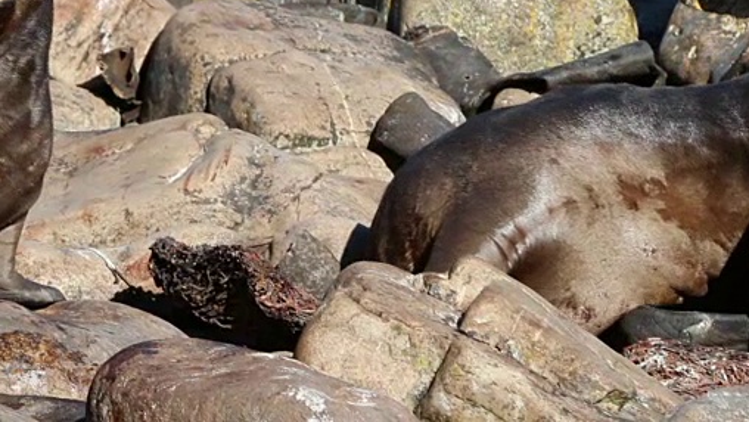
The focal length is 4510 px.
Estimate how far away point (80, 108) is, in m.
22.766
